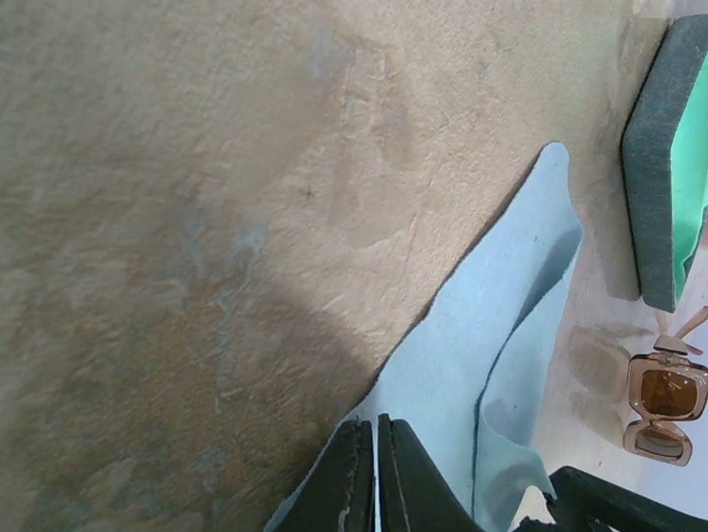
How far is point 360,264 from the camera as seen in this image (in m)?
0.085

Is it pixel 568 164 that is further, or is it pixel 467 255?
pixel 568 164

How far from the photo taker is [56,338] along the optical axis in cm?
5.1

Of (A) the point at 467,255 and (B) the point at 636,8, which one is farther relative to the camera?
(B) the point at 636,8

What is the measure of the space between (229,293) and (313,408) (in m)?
0.030

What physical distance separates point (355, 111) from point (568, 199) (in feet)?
0.320

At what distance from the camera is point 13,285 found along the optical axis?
4.7 cm

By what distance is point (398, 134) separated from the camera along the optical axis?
0.275 ft

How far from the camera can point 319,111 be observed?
0.229 feet

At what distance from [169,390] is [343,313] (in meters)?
0.032

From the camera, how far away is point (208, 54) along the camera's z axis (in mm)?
56

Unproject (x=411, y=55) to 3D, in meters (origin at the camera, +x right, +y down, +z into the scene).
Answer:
(0.010, -0.035, 0.081)

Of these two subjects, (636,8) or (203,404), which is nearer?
(203,404)

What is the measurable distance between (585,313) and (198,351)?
7.17 inches

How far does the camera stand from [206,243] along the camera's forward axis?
62 mm

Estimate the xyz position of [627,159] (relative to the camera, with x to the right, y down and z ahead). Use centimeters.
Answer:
(10.3, -4.0, 18.0)

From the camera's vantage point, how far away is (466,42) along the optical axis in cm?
9.2
